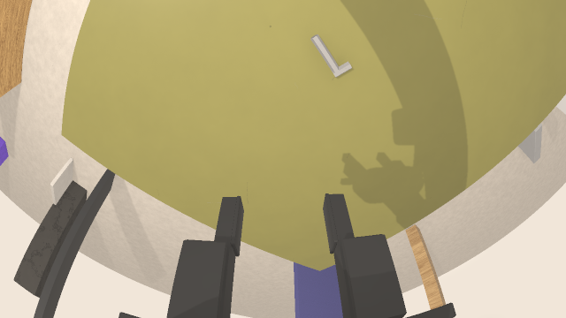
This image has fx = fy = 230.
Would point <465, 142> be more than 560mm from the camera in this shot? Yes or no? No.
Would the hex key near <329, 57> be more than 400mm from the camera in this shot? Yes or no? No.
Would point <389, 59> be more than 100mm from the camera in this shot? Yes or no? Yes.
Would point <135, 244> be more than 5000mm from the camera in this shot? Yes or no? No.
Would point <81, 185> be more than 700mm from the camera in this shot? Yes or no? Yes.
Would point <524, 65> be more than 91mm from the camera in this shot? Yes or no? Yes.
